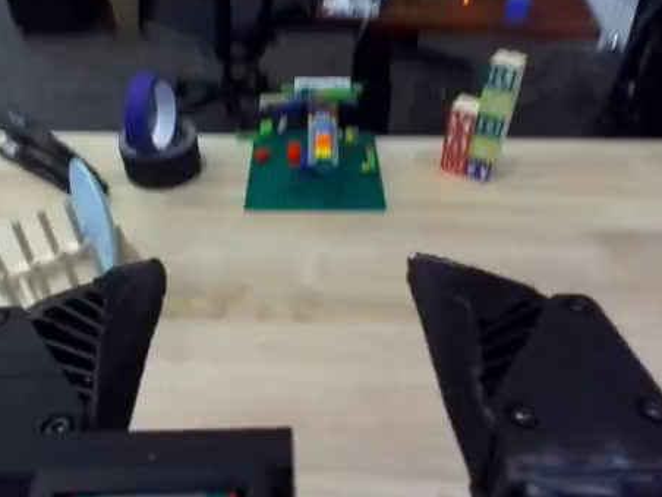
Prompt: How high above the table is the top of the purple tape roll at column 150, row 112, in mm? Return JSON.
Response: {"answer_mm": 122}

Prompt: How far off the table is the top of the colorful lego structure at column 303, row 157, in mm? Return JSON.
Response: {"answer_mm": 101}

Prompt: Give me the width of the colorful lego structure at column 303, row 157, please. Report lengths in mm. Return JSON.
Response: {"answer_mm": 157}

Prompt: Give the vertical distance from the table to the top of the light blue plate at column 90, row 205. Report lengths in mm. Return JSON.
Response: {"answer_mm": 115}

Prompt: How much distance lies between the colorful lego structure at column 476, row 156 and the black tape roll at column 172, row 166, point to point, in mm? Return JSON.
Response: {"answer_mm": 353}

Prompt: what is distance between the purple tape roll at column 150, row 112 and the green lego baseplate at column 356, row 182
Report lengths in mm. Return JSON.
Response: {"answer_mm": 249}

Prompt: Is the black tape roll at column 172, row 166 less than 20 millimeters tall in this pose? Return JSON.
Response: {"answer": false}

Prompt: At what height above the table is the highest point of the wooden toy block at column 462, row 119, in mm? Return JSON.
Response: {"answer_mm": 89}

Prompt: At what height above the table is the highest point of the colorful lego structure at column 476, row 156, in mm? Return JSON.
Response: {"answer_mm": 149}

